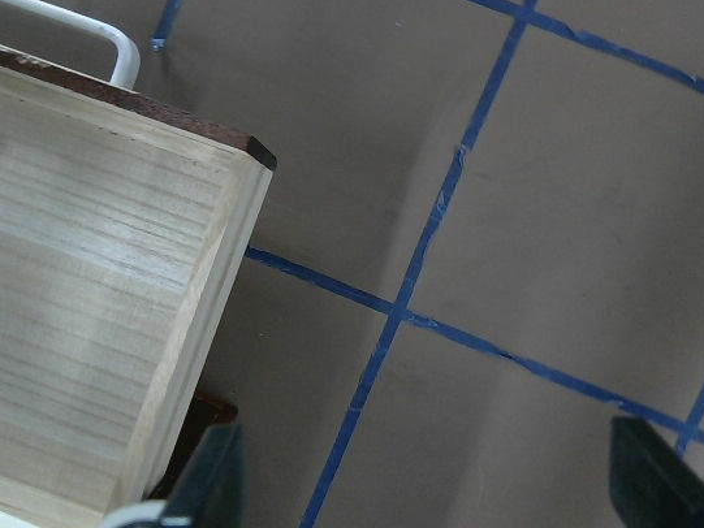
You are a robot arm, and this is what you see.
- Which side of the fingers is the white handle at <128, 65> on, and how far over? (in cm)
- left: 14.9 centimetres
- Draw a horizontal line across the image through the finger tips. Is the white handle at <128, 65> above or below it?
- above
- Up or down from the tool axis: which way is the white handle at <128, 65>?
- up
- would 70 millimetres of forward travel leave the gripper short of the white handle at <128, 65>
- yes
